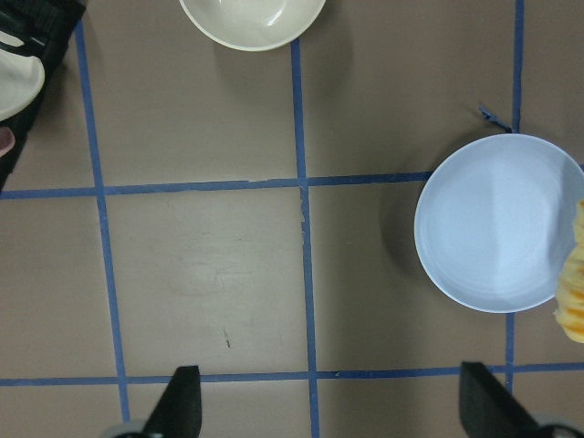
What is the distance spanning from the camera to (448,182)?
482 mm

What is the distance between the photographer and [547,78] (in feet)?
1.54

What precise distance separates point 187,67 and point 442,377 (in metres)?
0.48

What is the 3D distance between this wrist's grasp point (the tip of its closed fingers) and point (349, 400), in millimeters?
413

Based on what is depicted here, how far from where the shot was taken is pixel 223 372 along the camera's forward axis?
53.2 cm

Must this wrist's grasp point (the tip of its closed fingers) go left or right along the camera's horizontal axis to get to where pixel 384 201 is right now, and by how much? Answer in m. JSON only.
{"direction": "right", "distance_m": 0.093}

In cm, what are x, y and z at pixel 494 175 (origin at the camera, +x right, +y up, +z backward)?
(22.8, 5.2, -48.4)

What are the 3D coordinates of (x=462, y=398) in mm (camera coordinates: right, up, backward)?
(57, -60, -144)

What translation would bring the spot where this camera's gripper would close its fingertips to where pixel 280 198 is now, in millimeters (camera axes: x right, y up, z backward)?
(-29, 84, -337)

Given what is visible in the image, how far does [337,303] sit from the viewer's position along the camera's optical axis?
51.4 centimetres

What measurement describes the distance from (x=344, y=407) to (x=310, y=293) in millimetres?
156

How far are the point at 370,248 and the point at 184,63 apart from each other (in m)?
0.30

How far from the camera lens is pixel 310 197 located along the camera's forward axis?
0.50 meters

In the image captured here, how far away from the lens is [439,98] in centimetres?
47.5

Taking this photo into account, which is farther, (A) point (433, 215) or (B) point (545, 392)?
(B) point (545, 392)

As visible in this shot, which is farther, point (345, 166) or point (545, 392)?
point (545, 392)

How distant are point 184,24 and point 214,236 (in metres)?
0.24

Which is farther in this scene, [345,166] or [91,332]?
[91,332]

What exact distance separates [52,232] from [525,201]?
0.56m

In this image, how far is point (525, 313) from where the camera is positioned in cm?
51.0

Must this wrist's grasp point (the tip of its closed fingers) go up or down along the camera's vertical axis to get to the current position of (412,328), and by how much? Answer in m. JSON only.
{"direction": "down", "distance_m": 0.075}

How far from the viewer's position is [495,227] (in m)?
0.49

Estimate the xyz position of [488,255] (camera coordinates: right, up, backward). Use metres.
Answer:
(0.229, -0.040, -0.499)

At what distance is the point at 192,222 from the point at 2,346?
29.6 centimetres

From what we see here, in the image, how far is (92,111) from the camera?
1.597 ft
